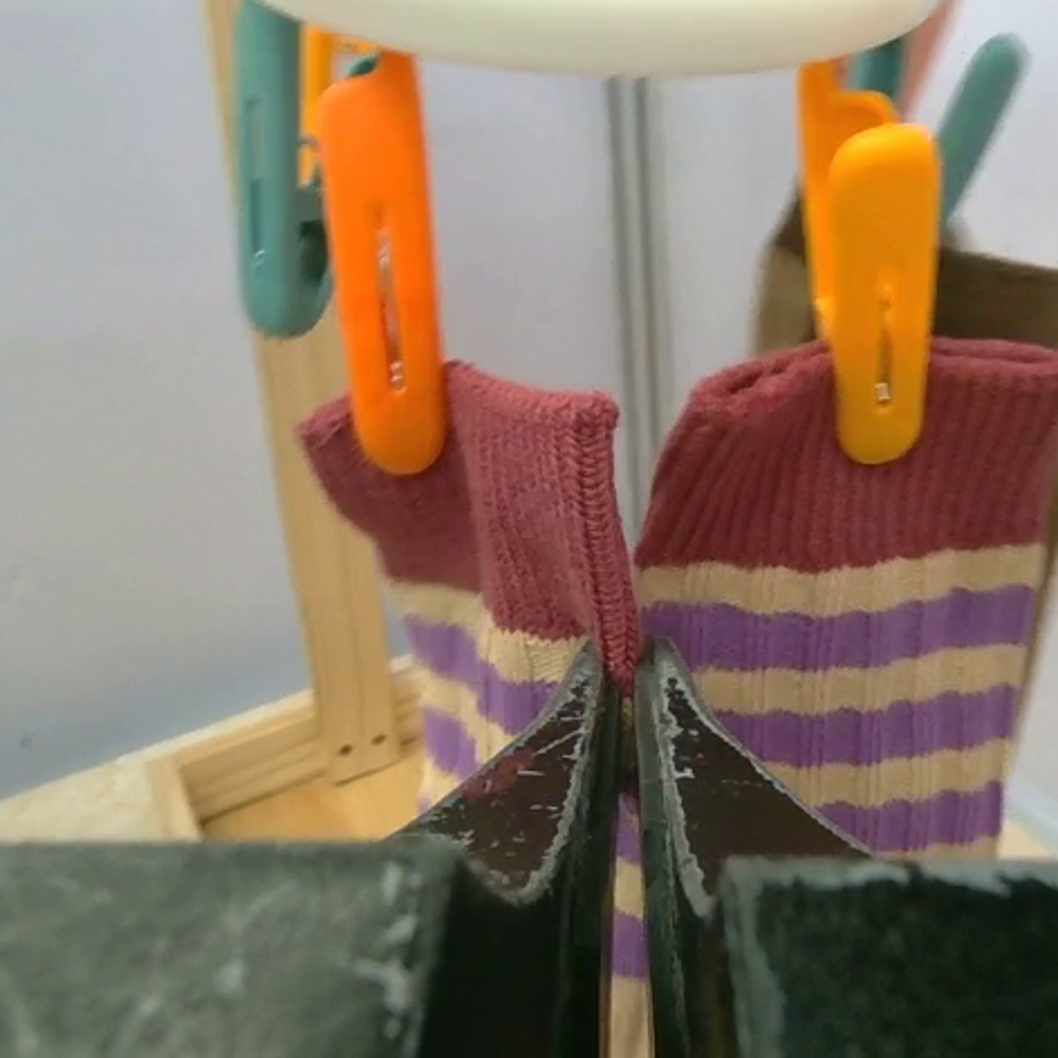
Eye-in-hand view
[request] narrower than 0.03 meters, the orange clip @ (370,149)? Reply YES or NO.
[reply] YES
[request] How long is the orange clip @ (370,149), measured along its longest visible side? Measure in m. No need to be exact.
[reply] 0.06
[request] Quick one: depth of the orange clip @ (370,149)? Measure in m. No need to be exact.
[reply] 0.13
